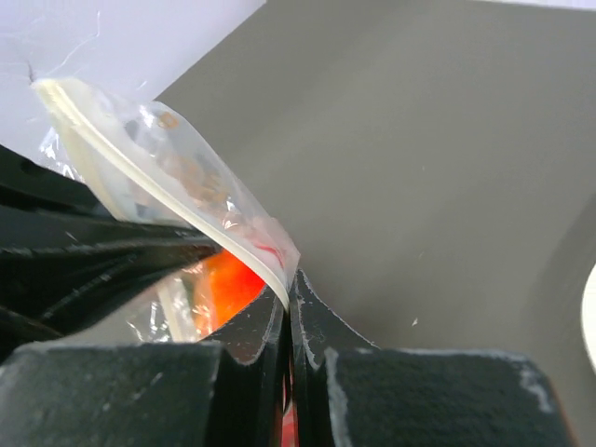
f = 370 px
How far off is the spot at (579,92) from the spot at (499,76) in mm? Return JSON. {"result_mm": 77}
What's the distance to the spot at (562,228) from the camera position in mm? Return JSON. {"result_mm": 288}
How far back from the lens is the spot at (235,68) in mm? Return JSON. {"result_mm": 607}
Tell me by how much the spot at (222,88) is farther from the camera than the spot at (579,92). [mm] Return JSON. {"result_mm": 238}
How distant is the spot at (94,242) from the spot at (222,88) in mm? Return JSON. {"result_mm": 506}
